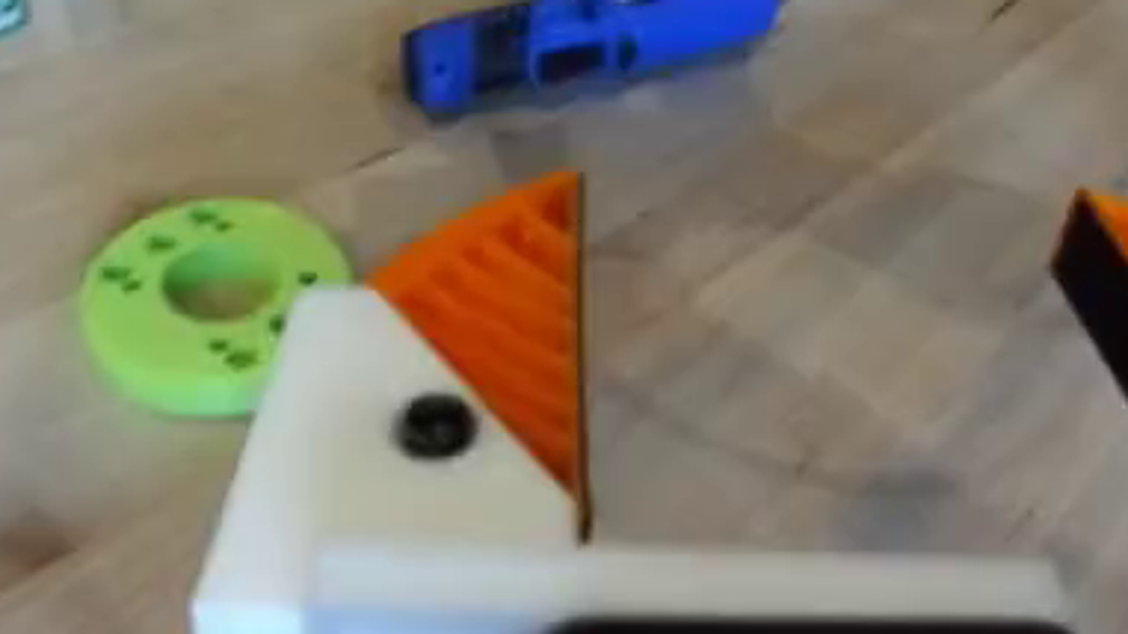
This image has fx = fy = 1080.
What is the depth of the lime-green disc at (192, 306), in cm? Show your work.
Physical size ≈ 8.7 cm
Opposite edges: (128, 392), (270, 202)
Apparent size = √((270 - 128)² + (392 - 202)²) = 237 px
Distance from the camera = focal length · physical size / apparent size = 1080 · 8.7 / 237 = 39.6 cm
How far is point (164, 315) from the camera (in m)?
0.359
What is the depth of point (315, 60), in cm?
51.7
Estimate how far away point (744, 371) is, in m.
0.407
